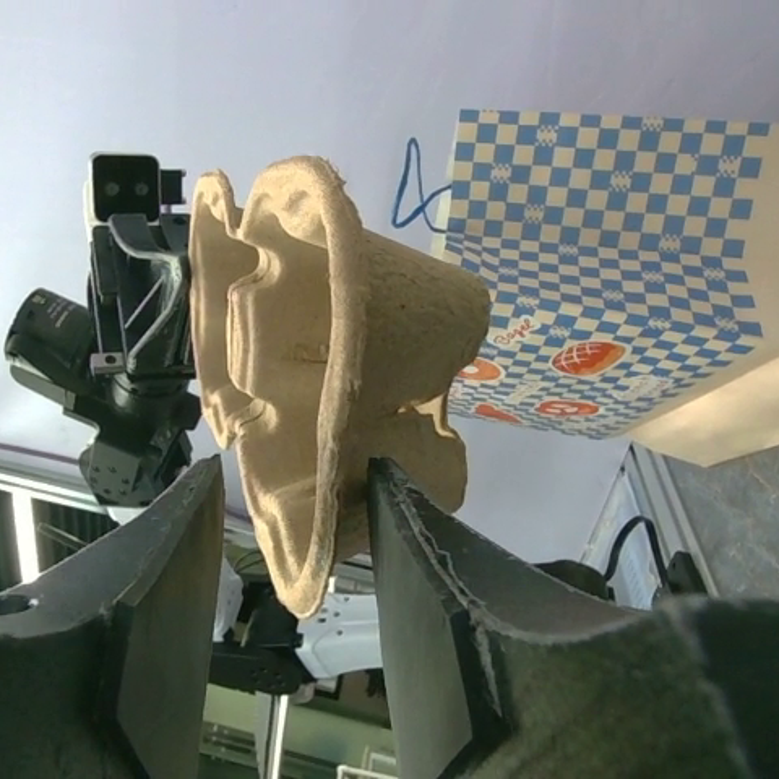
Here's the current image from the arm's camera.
The separation between the fingertips and the bag at pixel x=718, y=260 measures 382 mm.
